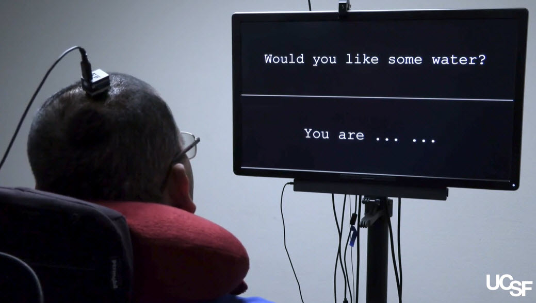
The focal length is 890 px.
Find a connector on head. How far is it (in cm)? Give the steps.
Position in the image: (93, 78)
Edges: (80, 48), (100, 94)
Span in pixels = √((100 − 80)² + (94 − 48)²) = 50 px
Physical span ≈ 6.9 cm
Depth = focal length × physical span ÷ span in pixels = 890 × 6.9 ÷ 50 = 122.8 cm
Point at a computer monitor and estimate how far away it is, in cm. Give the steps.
Position in the image: (380, 96)
Edges: (234, 94), (521, 98)
Span in pixels = √((521 − 234)² + (98 − 94)²) = 287 px
Physical span ≈ 50.6 cm
Depth = focal length × physical span ÷ span in pixels = 890 × 50.6 ÷ 287 = 156.9 cm
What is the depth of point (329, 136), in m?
1.599
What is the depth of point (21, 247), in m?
1.122
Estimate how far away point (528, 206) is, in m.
2.201
